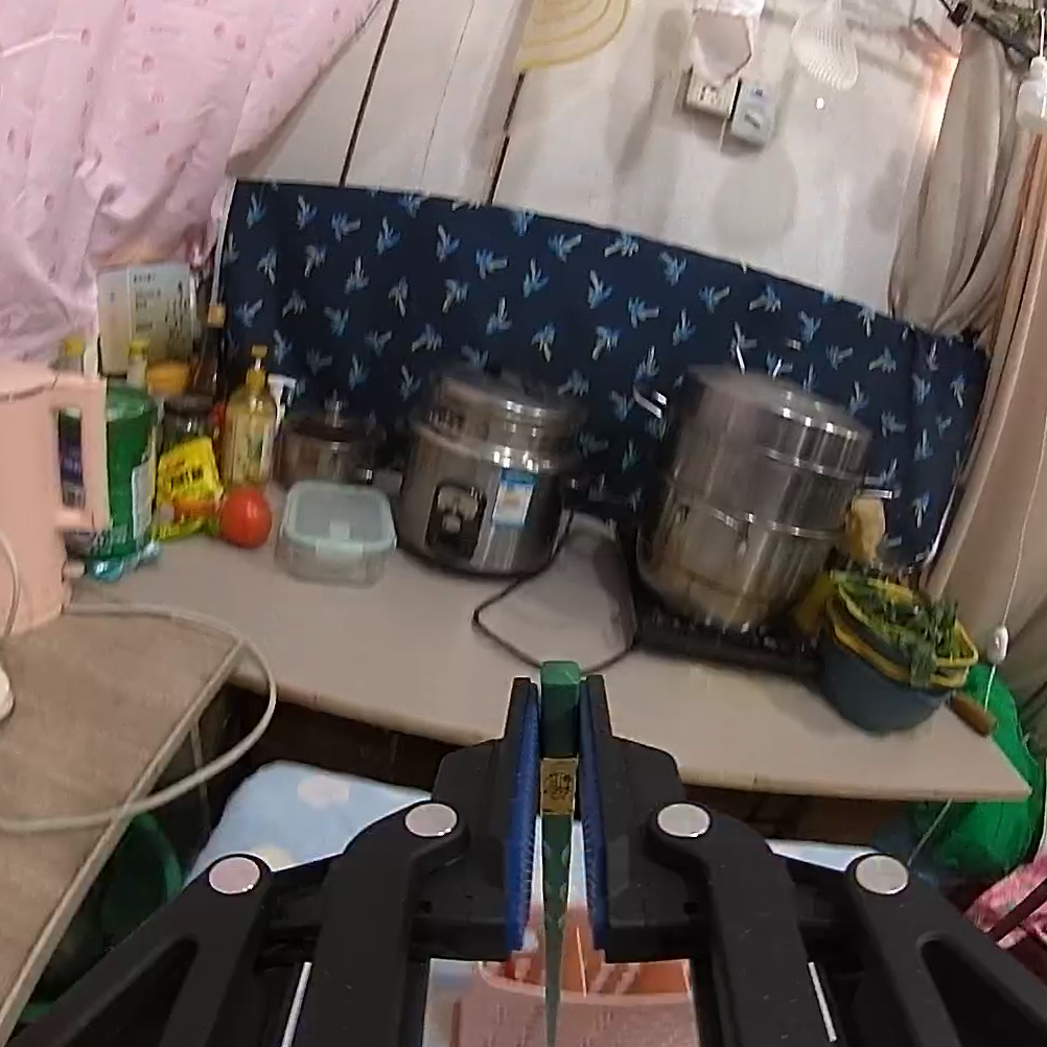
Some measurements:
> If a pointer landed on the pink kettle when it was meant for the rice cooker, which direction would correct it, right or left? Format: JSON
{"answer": "right"}
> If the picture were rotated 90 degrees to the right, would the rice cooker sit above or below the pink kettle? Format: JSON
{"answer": "below"}
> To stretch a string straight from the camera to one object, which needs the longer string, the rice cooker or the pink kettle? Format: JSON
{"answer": "the rice cooker"}
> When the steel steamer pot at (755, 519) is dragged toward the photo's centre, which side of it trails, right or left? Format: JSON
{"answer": "right"}
